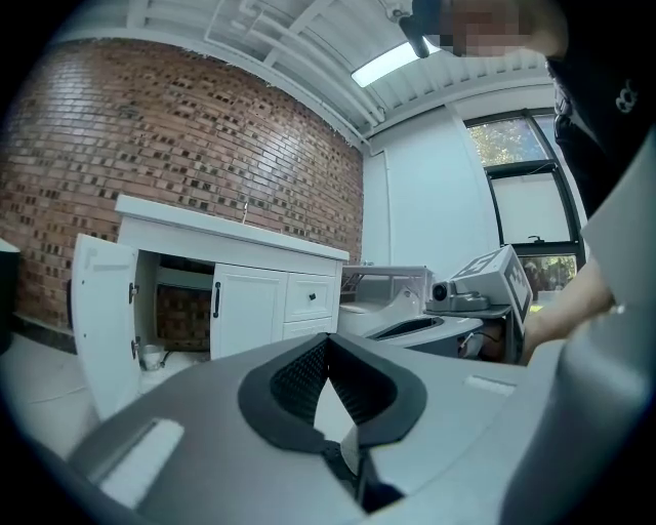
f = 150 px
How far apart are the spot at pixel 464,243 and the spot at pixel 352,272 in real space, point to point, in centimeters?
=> Around 105.6 centimeters.
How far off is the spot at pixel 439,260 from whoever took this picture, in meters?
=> Around 1.246 meters.
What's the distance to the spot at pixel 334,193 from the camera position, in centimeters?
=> Around 158.2 centimeters.
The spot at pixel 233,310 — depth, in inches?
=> Around 19.6 inches.
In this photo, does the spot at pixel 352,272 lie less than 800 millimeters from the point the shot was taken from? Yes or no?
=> No.
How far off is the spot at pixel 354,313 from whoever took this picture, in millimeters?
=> Around 1098 millimeters.
